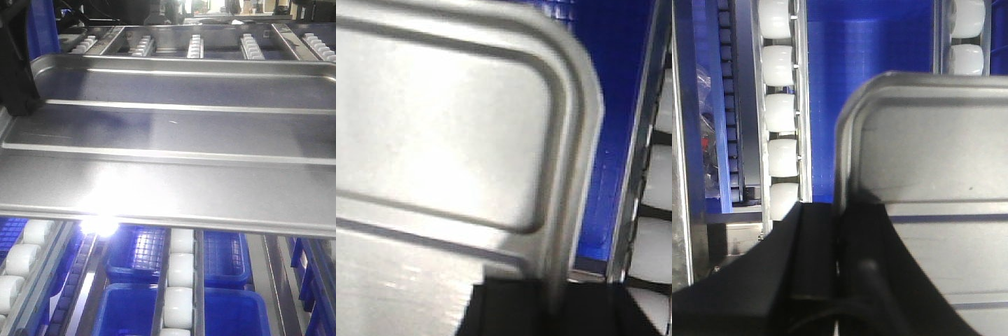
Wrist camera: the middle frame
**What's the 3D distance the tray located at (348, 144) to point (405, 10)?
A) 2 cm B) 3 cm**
B

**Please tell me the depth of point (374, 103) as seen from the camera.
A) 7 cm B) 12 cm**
B

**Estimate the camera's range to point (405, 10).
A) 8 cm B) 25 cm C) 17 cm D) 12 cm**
D

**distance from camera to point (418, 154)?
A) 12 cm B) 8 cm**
A

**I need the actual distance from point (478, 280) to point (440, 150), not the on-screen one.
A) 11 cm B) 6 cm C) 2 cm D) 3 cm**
D

